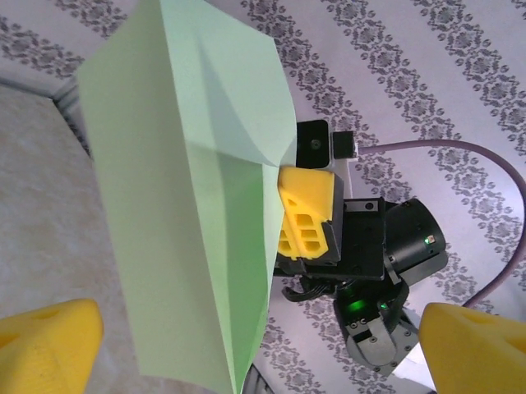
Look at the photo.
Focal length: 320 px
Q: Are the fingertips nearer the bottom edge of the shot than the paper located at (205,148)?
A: yes
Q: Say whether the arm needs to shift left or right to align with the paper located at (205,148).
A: left
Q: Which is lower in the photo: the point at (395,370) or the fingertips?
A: the point at (395,370)
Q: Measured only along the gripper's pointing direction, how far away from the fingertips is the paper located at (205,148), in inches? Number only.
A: 2.4
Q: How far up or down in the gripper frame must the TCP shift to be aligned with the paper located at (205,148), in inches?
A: up: 1.3
